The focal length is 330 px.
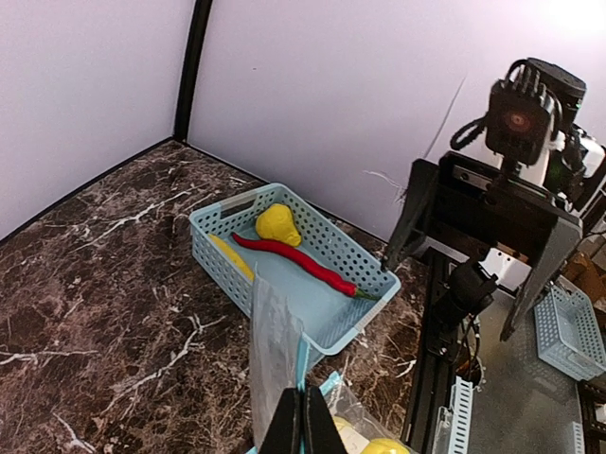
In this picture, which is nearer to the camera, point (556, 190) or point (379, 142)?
point (556, 190)

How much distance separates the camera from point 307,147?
0.748m

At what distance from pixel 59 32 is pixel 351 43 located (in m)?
0.549

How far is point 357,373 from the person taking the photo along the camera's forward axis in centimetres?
45.1

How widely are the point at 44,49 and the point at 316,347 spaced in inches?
23.67

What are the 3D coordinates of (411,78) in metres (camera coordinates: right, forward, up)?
(0.235, 0.579, 0.301)

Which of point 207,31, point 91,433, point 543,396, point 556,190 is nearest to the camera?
point 556,190

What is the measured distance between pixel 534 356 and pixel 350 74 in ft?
2.481

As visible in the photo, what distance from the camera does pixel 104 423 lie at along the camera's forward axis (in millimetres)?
291

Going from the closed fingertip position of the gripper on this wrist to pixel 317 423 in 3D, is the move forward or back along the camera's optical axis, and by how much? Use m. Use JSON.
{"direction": "back", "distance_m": 0.022}

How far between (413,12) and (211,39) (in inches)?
18.54

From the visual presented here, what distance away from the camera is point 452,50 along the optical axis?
20.39 inches

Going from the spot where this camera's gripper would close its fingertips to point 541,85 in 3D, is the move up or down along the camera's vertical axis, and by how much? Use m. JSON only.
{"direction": "up", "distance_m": 0.126}

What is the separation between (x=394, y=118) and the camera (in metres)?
0.637

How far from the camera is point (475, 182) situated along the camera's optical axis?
20.5 cm

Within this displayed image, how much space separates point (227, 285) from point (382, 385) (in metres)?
0.281

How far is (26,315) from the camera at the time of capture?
342 mm

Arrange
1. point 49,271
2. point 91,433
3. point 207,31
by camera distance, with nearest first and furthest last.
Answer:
point 91,433 → point 49,271 → point 207,31

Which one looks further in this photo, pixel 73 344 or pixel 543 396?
pixel 543 396

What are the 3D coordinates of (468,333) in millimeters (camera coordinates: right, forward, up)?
(343, 558, -208)

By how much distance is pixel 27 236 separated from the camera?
43.4 centimetres

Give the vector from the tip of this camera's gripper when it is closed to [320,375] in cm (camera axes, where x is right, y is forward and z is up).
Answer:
(3.4, 34.2, -15.7)

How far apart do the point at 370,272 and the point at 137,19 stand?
0.658m

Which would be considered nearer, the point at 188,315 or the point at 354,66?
the point at 188,315

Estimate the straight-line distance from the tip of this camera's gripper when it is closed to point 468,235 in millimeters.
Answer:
186

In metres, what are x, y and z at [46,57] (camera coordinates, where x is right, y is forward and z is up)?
(-0.399, 0.364, 0.276)

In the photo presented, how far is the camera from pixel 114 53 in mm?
498
